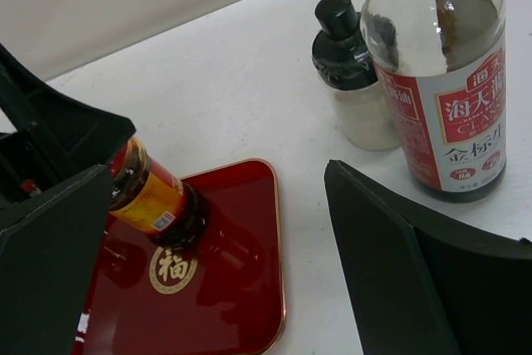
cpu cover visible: 0
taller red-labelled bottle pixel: (440, 76)
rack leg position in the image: not in this picture
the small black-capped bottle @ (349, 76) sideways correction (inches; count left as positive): -3.5
